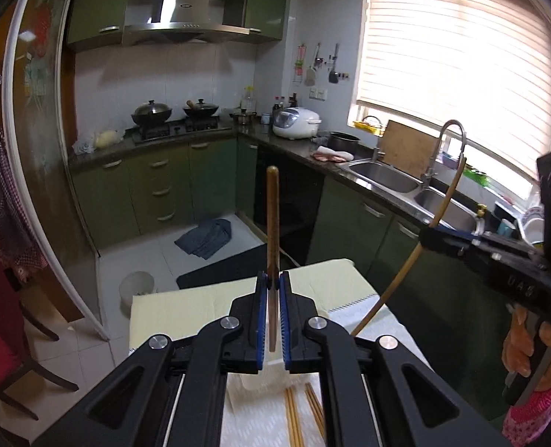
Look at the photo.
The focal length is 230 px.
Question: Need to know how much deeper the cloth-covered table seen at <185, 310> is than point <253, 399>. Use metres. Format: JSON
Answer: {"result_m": 0.15}

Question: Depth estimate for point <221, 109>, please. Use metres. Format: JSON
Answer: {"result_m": 1.98}

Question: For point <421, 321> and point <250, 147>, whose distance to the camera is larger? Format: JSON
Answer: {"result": "point <250, 147>"}

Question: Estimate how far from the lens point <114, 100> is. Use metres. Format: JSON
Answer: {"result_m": 1.31}

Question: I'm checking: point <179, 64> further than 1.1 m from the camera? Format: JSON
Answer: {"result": true}

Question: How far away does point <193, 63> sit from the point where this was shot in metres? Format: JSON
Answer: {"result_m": 1.57}

